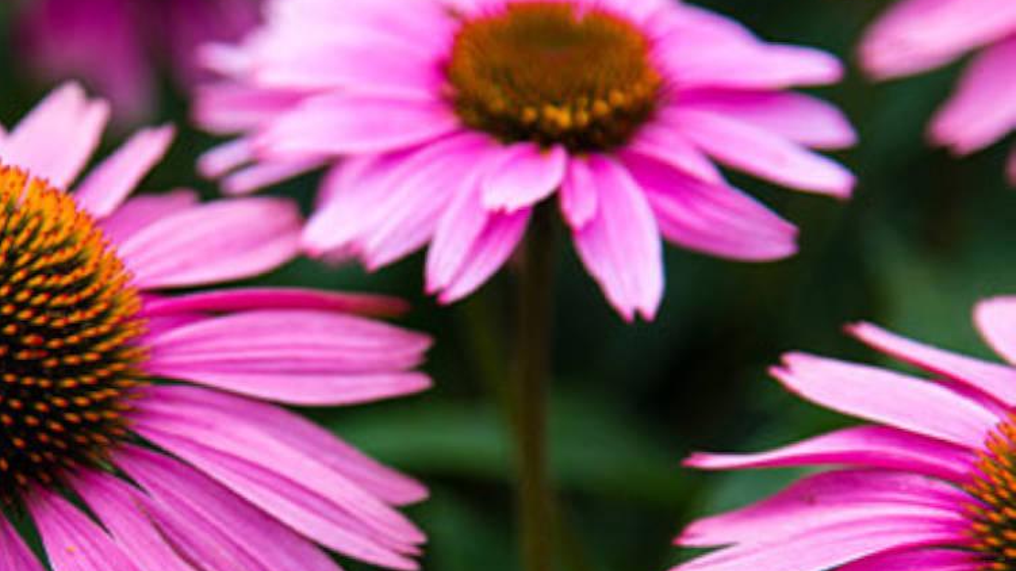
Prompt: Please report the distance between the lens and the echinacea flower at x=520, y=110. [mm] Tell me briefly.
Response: Roughly 348 millimeters from the viewpoint.

